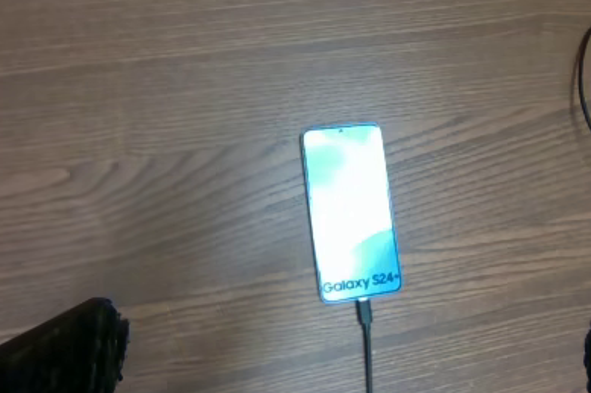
Input: Does the phone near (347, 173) appear on the left or right relative to the tool tip?
Output: left
Input: what's the forward distance to the phone from the fingertips along the gripper's axis
(in cm) No need to be exact. Say it as you would aloud.
Output: thirty-three centimetres
